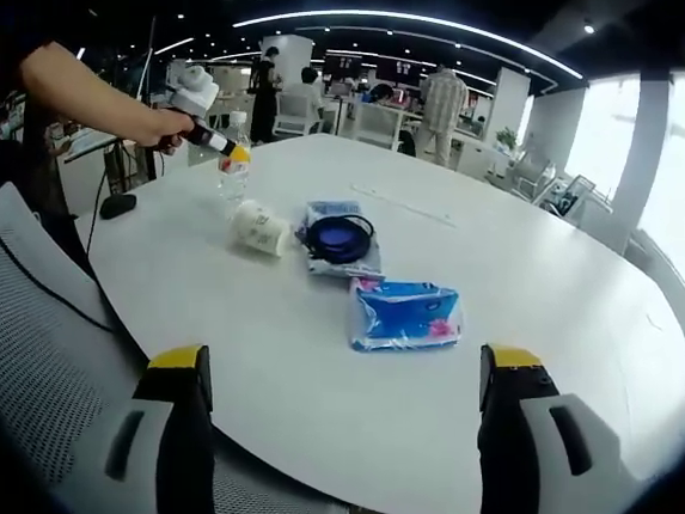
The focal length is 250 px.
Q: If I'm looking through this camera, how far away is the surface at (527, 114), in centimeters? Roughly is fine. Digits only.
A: 386
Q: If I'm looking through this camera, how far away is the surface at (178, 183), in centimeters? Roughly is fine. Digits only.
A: 52
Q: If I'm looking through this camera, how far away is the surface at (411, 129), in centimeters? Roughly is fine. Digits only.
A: 260
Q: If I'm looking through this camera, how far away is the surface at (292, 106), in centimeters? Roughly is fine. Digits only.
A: 265
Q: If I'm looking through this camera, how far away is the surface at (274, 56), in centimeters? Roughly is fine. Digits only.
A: 267
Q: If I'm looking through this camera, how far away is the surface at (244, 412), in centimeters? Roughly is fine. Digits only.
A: 18
